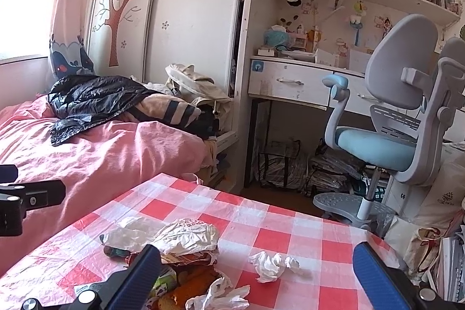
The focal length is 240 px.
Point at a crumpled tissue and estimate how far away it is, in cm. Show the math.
Pixel: (272, 264)
Opposite edges: (255, 271), (291, 256)
Apparent span = sqrt((291 - 255)**2 + (271 - 256)**2) = 39 px
True span ~ 5.4 cm
Depth = focal length * true span / apparent span = 240 * 5.4 / 39 = 33.2 cm
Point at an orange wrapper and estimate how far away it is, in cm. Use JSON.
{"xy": [188, 288], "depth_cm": 24.6}
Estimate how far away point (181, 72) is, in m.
0.943
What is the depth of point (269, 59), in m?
1.042
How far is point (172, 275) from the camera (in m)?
0.242
